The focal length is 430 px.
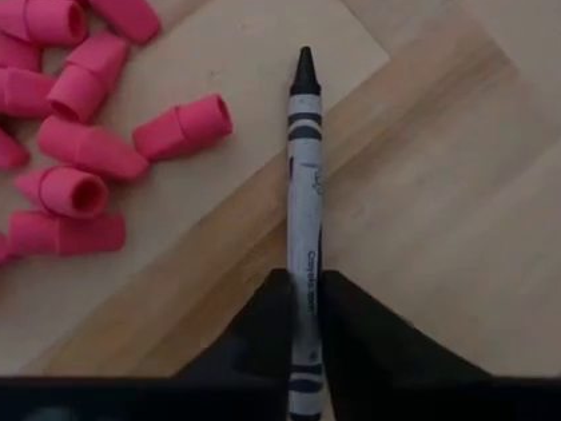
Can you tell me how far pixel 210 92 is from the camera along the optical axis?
0.098 meters

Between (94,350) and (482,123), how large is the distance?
0.340ft

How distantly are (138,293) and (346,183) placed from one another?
53 mm

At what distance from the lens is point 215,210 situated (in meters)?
0.098

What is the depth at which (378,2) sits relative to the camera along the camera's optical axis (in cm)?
10.1

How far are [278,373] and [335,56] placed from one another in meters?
0.072

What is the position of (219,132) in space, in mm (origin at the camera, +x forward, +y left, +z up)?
(95, 13, 17)

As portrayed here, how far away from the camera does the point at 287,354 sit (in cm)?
6.8

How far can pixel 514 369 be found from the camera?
103 millimetres

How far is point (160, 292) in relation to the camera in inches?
3.80

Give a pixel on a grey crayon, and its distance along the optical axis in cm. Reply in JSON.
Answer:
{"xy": [303, 202], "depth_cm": 9.5}

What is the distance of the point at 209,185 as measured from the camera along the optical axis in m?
0.098

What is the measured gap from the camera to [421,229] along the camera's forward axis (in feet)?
0.333

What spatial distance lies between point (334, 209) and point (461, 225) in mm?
30

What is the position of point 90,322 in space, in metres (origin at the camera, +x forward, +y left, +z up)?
(0.095, 0.043, -0.025)
